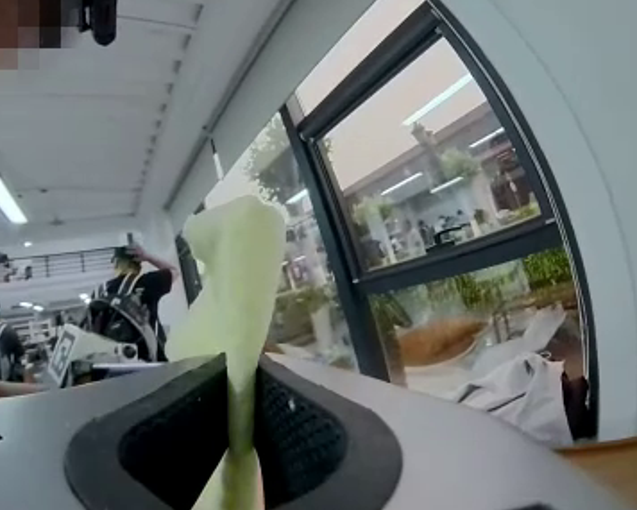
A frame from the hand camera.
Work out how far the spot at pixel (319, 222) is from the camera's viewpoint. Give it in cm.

136.3

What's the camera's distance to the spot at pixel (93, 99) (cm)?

142.5

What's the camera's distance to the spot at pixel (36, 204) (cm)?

218.9

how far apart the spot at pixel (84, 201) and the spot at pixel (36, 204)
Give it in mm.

669

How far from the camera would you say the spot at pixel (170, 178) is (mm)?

2712

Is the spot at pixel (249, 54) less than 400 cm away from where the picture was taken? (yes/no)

Yes

